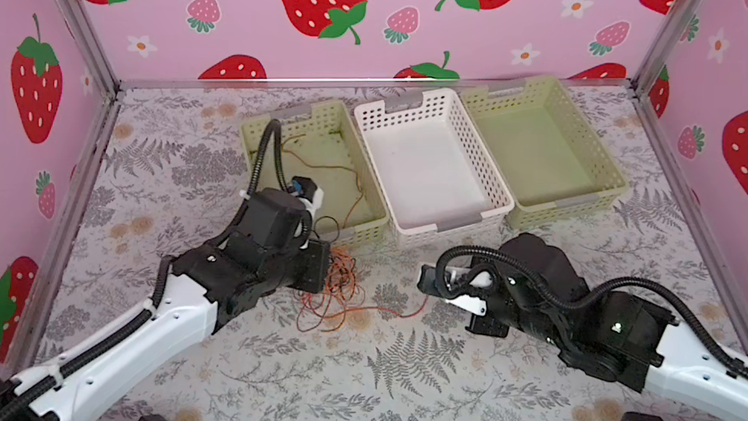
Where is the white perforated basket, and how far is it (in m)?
(425, 160), 1.090 m
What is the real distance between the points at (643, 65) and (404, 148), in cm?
57.6
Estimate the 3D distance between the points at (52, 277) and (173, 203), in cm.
23.9
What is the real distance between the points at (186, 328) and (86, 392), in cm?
10.3
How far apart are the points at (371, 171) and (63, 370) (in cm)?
62.1
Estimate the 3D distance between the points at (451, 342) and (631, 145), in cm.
57.4
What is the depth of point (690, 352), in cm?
51.2
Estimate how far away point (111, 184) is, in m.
1.070
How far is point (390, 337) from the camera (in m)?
0.881
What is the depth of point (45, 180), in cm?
102.0
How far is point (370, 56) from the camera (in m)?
1.222
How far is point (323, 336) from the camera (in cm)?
88.3
